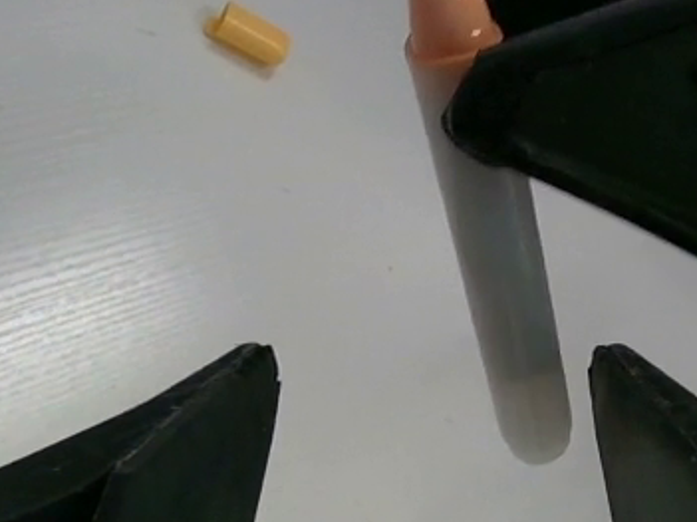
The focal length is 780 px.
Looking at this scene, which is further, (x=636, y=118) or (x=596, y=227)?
(x=596, y=227)

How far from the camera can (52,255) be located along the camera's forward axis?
1.139 feet

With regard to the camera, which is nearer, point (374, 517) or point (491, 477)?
point (374, 517)

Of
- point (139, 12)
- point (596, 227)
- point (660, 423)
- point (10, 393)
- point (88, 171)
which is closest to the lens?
point (660, 423)

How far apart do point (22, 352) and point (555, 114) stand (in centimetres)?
27.5

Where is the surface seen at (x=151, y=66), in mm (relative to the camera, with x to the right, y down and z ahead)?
(-99, -100, 418)

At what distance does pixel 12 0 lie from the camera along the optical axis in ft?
1.277

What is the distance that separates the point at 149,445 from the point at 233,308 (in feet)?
0.946

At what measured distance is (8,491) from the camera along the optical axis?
0.084 meters

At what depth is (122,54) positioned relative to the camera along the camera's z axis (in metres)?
0.412

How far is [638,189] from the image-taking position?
0.108 metres

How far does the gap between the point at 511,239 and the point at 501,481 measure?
342 millimetres

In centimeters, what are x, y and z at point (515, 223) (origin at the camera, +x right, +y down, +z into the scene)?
(2.7, -0.6, 12.1)

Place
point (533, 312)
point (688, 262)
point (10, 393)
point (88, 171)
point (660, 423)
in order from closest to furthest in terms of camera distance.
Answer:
1. point (660, 423)
2. point (533, 312)
3. point (10, 393)
4. point (88, 171)
5. point (688, 262)

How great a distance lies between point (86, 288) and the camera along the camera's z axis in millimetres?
349

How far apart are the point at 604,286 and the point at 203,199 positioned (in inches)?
12.58

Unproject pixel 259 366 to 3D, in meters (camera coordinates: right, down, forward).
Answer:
(-0.015, 0.019, 0.141)

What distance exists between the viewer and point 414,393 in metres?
0.426

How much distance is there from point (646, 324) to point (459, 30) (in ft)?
1.734

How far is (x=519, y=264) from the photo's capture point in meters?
0.124

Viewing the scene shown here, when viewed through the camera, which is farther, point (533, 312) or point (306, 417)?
point (306, 417)

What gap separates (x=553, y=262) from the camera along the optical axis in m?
0.545

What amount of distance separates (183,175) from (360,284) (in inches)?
4.31
